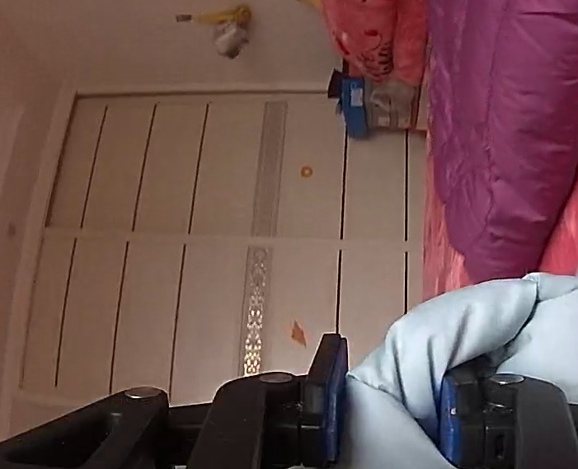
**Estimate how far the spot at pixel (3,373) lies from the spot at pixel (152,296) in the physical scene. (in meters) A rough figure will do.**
I'd say 0.89 meters.

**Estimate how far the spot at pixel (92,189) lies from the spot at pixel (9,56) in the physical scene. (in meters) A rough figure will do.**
I'd say 0.80 meters.

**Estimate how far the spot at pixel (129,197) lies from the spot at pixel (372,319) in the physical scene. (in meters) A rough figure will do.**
I'd say 1.33 meters.

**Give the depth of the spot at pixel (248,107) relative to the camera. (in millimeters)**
It's about 3026 millimeters away.

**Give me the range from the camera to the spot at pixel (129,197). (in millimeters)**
2973 millimeters, roughly.

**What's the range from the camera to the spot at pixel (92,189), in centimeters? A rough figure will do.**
Depth: 302 centimeters.

